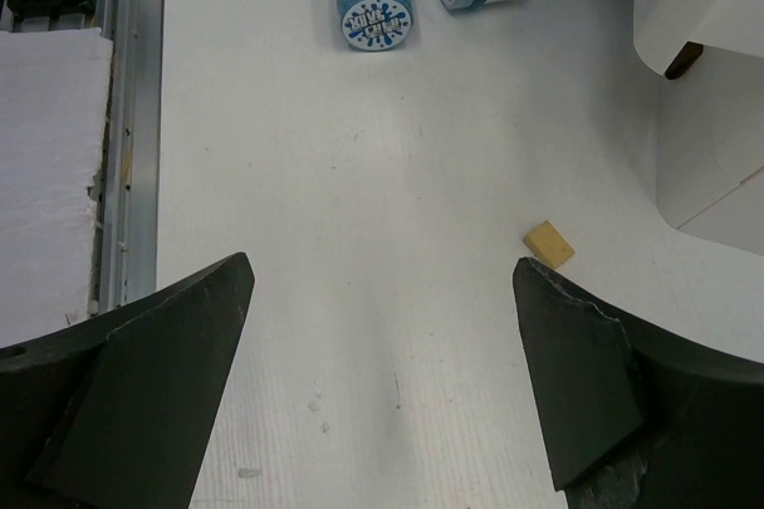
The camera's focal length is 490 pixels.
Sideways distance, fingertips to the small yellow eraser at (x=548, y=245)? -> Probably 0.113 meters to the right.
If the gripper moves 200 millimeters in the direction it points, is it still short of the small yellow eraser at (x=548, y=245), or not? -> No
